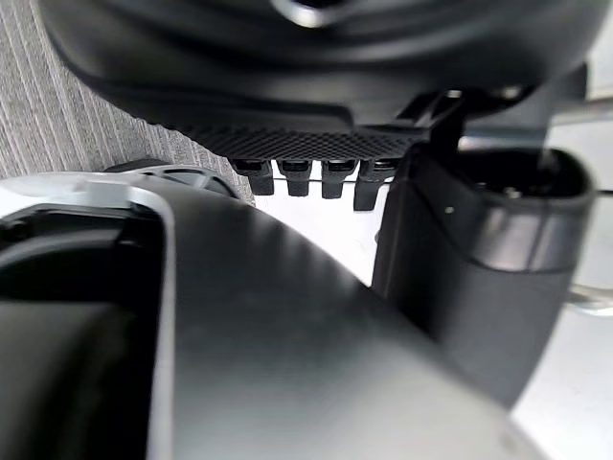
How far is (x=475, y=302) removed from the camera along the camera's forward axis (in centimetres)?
5.5

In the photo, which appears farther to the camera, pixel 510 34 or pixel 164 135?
pixel 164 135

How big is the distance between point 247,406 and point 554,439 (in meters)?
0.23

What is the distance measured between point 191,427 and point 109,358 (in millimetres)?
36

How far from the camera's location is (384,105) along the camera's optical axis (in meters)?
0.05

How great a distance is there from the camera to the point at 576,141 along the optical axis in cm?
12.4

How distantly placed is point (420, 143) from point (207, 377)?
0.198 ft

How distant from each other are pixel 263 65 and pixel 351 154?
44 millimetres

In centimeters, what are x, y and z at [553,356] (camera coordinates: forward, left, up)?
(16.9, -13.4, -6.5)

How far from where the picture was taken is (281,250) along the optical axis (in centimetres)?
7.1

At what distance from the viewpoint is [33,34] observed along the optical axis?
16.85 inches

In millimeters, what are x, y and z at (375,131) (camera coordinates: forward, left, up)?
(66, -12, 26)

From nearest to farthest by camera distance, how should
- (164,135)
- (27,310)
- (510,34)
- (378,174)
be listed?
(510,34) → (27,310) → (378,174) → (164,135)

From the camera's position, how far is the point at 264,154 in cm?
8.8

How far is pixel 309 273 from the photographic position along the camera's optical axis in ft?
0.22

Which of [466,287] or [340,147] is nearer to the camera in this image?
[466,287]

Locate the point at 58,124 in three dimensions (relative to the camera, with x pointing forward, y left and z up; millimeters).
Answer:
(471, 445, 202)

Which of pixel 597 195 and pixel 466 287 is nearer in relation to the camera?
pixel 466 287

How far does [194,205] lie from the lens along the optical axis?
0.270 ft

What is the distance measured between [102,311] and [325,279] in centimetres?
5.4

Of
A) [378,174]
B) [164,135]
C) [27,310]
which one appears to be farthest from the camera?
[164,135]

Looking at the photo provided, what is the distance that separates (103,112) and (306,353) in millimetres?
636

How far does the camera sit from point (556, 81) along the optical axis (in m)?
0.05
